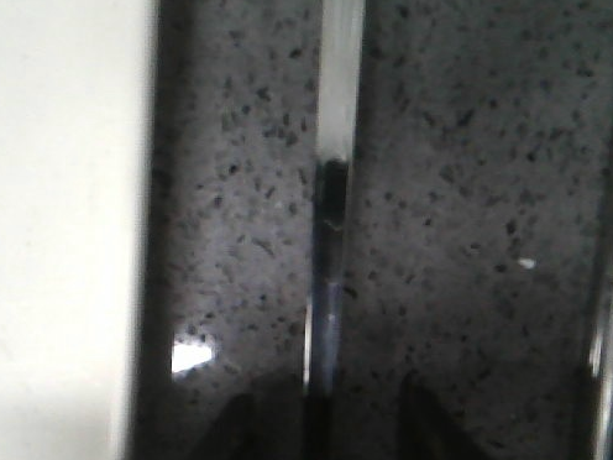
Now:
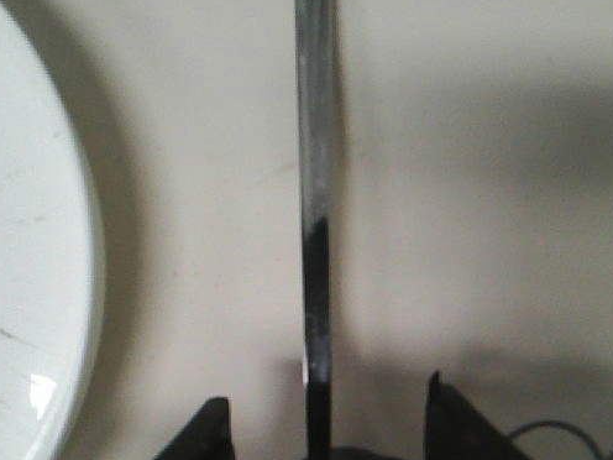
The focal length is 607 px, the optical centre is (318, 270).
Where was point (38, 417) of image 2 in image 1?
out of view
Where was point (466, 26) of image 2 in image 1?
out of view
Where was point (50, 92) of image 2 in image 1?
out of view
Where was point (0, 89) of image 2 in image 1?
out of view
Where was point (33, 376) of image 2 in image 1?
out of view
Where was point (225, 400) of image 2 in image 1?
on the gripper
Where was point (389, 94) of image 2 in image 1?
out of view
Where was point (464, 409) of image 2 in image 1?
on the gripper
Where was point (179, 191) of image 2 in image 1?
out of view
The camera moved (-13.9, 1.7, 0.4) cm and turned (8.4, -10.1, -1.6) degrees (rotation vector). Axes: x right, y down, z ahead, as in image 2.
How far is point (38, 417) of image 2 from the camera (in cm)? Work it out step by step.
In image 1: out of view, so can't triangulate
Depth by eye ≈ 14.2 cm
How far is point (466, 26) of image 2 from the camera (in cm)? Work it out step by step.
In image 1: out of view, so can't triangulate
Depth by eye ≈ 13.9 cm
